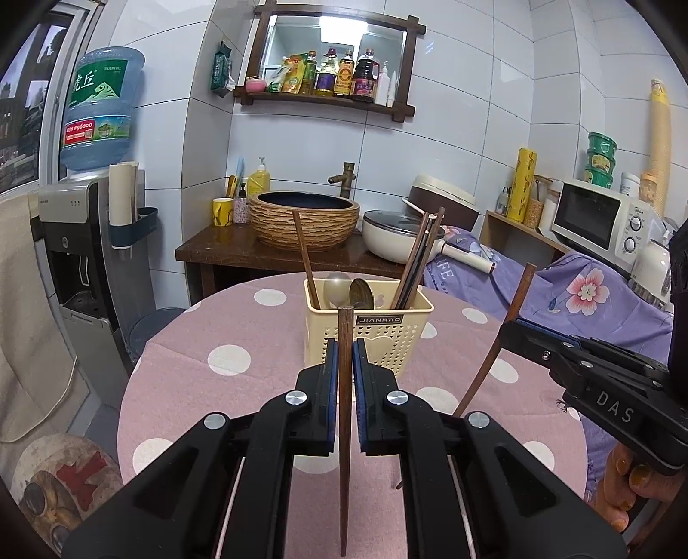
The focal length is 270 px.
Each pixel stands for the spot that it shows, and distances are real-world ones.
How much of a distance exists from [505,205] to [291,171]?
1.033m

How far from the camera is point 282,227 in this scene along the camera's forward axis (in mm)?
750

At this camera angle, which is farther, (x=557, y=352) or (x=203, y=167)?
(x=203, y=167)

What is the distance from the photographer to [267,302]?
1.734 feet

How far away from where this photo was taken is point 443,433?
0.197 feet

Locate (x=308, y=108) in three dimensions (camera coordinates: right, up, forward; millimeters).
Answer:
(-153, 719, 955)

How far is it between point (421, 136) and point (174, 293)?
121.3 centimetres

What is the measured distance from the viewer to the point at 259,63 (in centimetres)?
82.3

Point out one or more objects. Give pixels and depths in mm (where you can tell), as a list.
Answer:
- cream perforated utensil basket (370, 345)
- purple floral cloth (580, 293)
- white lidded pot (400, 238): 765 mm
- microwave (603, 218)
- dark wooden chopstick (344, 433)
- water dispenser (81, 240)

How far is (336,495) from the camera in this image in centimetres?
20.8

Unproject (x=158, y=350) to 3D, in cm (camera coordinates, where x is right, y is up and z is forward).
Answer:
(-29.9, -11.7, 34.0)

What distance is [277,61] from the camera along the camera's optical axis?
854mm

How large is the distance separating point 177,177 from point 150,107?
28.4 centimetres

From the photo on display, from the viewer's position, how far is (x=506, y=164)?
109.6 cm

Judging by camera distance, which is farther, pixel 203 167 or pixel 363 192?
pixel 363 192

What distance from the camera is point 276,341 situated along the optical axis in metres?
0.427

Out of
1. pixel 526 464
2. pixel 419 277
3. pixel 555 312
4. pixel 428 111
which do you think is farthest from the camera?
pixel 428 111

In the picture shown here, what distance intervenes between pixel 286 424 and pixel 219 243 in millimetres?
843
